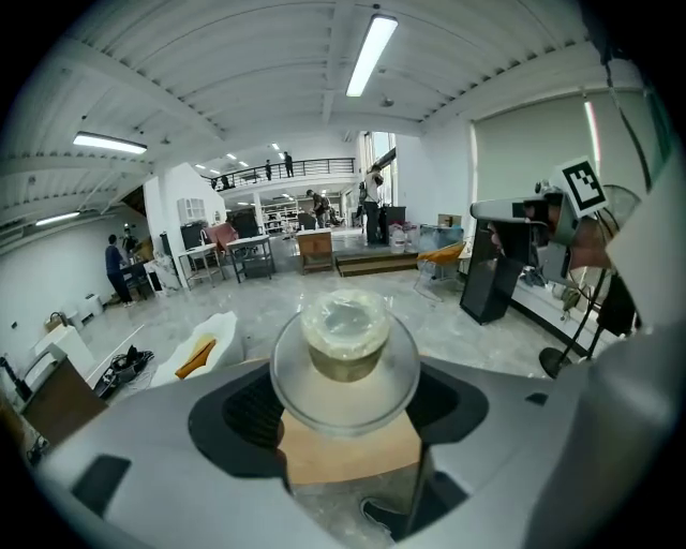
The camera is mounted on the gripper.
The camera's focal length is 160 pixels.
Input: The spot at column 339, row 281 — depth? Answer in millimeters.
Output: 2708
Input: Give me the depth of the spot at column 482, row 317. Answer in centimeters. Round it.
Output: 138
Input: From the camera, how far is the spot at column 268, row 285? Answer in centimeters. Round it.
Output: 273
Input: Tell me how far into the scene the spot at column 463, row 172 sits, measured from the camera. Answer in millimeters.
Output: 2043
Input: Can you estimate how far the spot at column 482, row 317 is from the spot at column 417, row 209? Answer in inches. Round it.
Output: 120
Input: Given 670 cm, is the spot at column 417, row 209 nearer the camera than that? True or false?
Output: true
